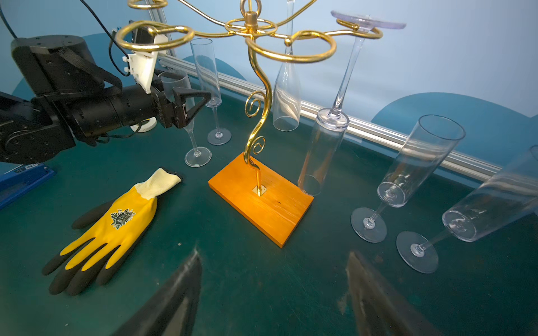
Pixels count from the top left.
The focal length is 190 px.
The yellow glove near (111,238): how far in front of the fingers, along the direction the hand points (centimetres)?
Approx. 18.0 centimetres.
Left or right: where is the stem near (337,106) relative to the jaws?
Right.
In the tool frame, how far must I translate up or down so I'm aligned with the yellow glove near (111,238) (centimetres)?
19.0 centimetres down.
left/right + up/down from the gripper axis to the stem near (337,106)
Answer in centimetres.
8.7 centimetres right, 3.2 centimetres up.
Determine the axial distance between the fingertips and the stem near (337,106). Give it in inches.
Approx. 7.4 inches.
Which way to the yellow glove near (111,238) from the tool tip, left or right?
Left.
